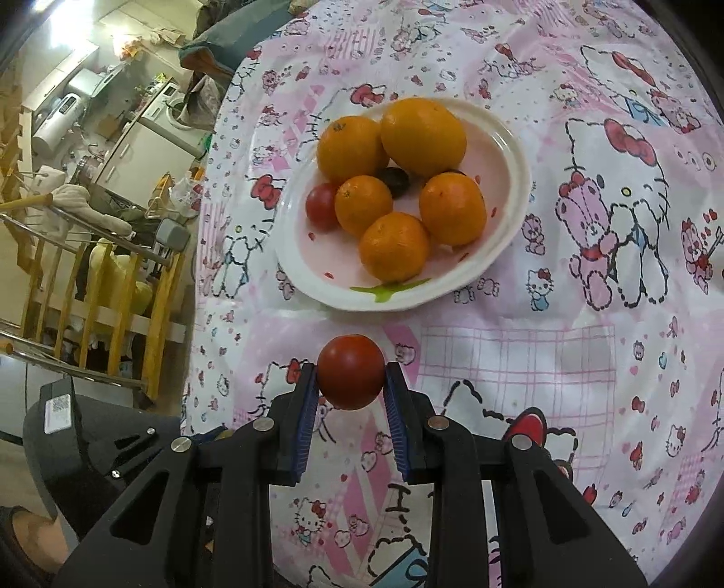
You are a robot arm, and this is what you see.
The dark fruit at (x=395, y=175) lies at roughly 7.5 inches from the camera.
Between the white plate at (x=512, y=158) and the small red tomato at (x=320, y=206), the one closer to the camera is the white plate.
Seen from the camera, the yellow wooden rack at (x=122, y=316) lies at a depth of 44.2 inches.
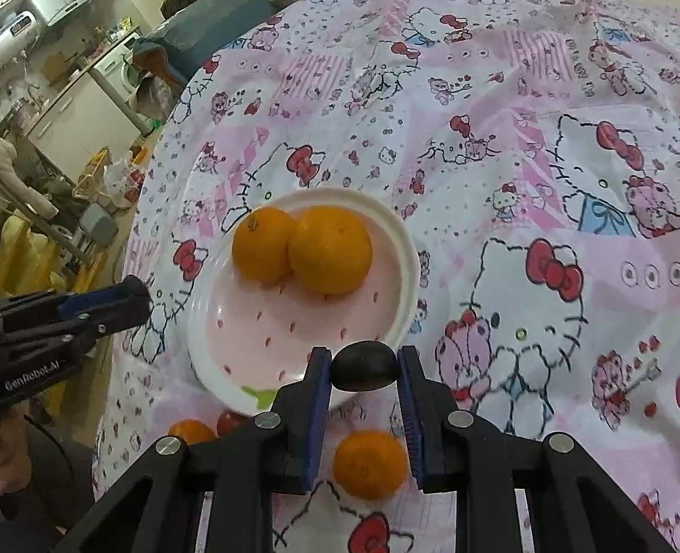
The cartoon-cat patterned cloth at (x=621, y=140) lies at roughly 7.9 inches from the camera.
Between the spot at (x=392, y=92) and the small tangerine at (x=370, y=464), the one closer to the camera is the small tangerine at (x=370, y=464).
Seen from the camera, the spot at (x=419, y=442) lies at a depth of 2.8 inches.
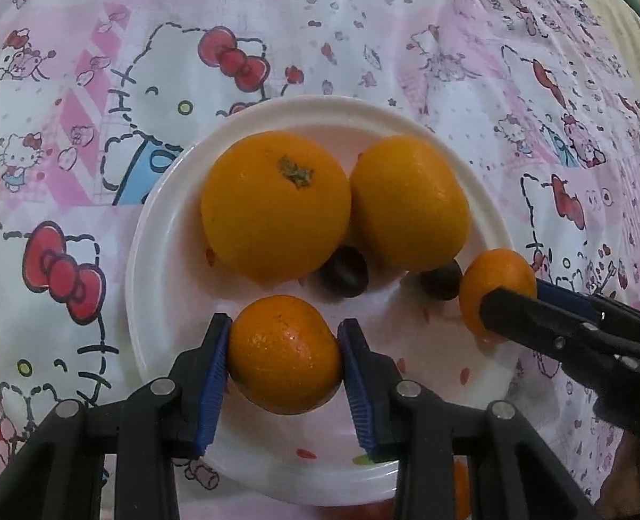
The white plate at (x=165, y=285) lies at roughly 4.8 inches from the camera.
Between the spot at (x=204, y=202) and the spot at (x=339, y=298), the one closer to the camera is the spot at (x=204, y=202).
Seen from the camera, the small orange at (x=285, y=354) lies at a depth of 3.7 inches.
